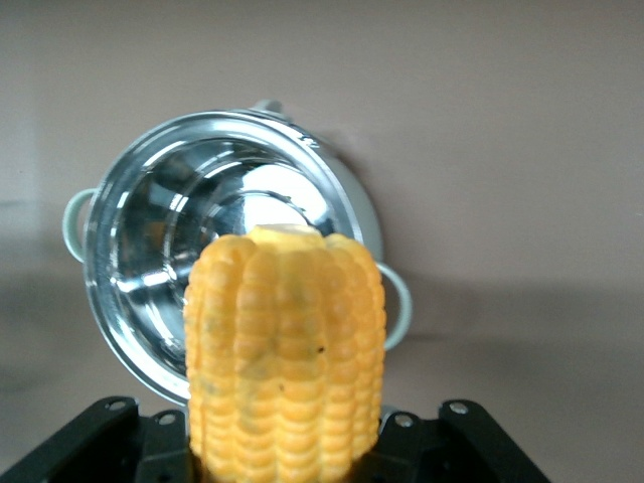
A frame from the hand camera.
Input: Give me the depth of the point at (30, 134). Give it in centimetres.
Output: approximately 49.6 centimetres
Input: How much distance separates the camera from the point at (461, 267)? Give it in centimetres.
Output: approximately 38.9 centimetres
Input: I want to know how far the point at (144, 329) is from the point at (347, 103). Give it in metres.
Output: approximately 0.296 metres
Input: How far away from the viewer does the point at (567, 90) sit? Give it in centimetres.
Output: approximately 36.0 centimetres
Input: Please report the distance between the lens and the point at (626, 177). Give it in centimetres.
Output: approximately 35.3 centimetres
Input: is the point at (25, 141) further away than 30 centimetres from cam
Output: yes
